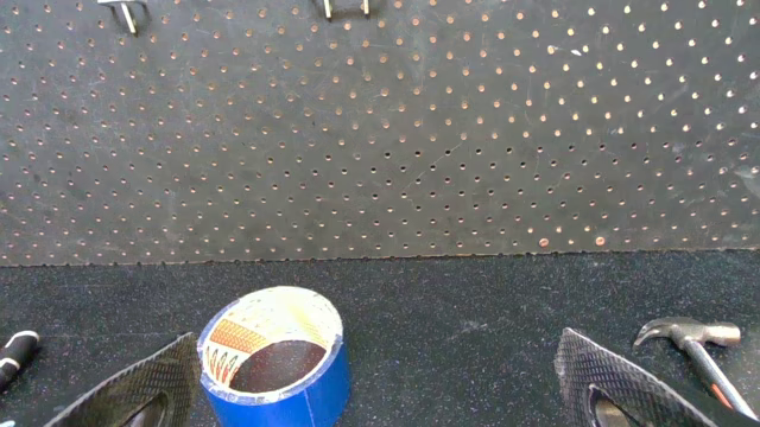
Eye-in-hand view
In image space, the end effector points at the blue tape roll after moving down.
The approach-axis offset between the TCP and the blue tape roll is 2.7 in.
Centering the tool tip on the blue tape roll calls for a sideways translation of 1.6 in to the left.
Straight-line range from the fingertips to the hammer: 10.7 in.
